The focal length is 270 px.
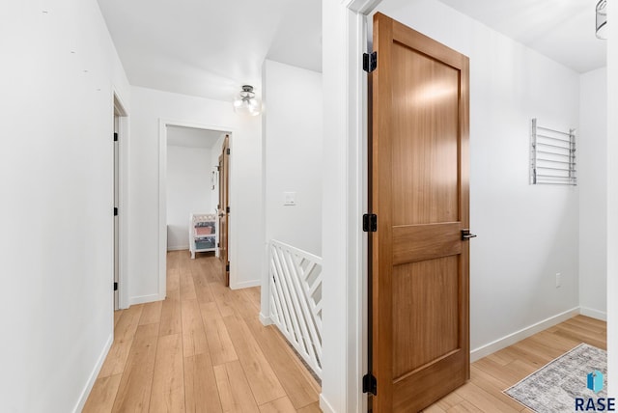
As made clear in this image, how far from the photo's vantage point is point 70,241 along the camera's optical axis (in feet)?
4.53

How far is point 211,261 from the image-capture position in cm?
521

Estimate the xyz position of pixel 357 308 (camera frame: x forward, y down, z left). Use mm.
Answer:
(1306, 502, -240)

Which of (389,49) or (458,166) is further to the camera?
(458,166)

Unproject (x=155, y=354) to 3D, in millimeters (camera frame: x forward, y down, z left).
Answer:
(2039, 1140, 1177)

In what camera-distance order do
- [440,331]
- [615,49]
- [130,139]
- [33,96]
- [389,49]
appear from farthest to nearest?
[130,139]
[440,331]
[389,49]
[33,96]
[615,49]

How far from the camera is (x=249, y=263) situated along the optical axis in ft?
11.8

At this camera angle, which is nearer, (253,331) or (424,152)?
(424,152)

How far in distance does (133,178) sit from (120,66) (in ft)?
3.83

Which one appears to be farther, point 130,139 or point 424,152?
point 130,139

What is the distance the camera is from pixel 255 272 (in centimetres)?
364

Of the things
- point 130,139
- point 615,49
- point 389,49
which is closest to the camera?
point 615,49

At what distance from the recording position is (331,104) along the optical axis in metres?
1.40

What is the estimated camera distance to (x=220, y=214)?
4.50m

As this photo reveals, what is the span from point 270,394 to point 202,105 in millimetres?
3243

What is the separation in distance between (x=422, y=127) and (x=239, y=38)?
5.66 ft

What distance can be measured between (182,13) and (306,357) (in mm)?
2648

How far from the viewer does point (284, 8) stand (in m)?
1.89

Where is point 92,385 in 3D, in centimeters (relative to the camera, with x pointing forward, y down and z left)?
(167, 113, 136)

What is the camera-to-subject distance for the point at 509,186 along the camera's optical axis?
7.09 feet

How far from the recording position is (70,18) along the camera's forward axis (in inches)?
54.6

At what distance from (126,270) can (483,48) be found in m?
3.95

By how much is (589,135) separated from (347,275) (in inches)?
126
